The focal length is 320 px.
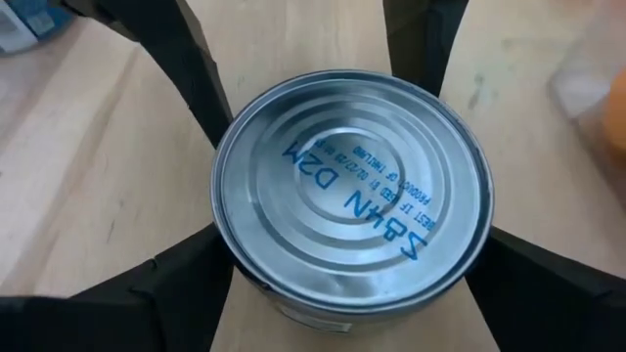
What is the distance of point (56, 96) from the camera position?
0.18 metres

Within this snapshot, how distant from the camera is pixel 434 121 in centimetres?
9.2

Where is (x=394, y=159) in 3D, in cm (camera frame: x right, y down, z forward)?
(2.2, -0.5, 8.8)

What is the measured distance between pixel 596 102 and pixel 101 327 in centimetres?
22.8

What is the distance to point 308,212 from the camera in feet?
0.27

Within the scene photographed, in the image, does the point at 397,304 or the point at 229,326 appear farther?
the point at 229,326

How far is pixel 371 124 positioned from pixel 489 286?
56 millimetres

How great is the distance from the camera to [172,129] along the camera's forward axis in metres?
0.16

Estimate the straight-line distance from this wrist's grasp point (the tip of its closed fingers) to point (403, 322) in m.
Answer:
0.04

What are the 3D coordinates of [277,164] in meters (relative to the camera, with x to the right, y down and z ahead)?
(-0.010, -0.003, 0.087)

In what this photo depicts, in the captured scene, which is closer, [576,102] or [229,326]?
[229,326]

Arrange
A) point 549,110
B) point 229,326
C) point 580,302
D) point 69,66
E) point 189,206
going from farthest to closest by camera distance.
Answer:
point 69,66 > point 549,110 > point 189,206 > point 229,326 > point 580,302

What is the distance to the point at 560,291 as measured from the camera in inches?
2.54

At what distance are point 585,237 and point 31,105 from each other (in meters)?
0.28

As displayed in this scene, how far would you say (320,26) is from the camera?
0.21 metres

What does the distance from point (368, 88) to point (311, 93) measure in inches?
0.69

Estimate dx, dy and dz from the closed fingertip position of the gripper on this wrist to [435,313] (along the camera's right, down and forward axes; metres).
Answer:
(0.033, 0.031, 0.004)

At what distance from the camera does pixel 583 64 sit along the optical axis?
0.18m

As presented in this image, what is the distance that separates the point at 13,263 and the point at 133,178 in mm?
54

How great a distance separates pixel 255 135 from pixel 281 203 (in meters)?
0.02

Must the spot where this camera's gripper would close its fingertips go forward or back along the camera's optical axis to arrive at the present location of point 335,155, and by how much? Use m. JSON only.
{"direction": "back", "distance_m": 0.021}

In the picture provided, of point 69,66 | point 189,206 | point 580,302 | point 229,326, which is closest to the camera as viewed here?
point 580,302

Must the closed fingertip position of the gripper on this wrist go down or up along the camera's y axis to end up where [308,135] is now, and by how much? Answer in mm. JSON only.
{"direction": "up", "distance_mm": 31}

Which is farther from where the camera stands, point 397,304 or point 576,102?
point 576,102

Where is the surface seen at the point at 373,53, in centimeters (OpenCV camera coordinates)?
(3.6, -7.7, 19.5)

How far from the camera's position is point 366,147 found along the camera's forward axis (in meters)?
0.09

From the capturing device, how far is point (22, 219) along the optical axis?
137 millimetres
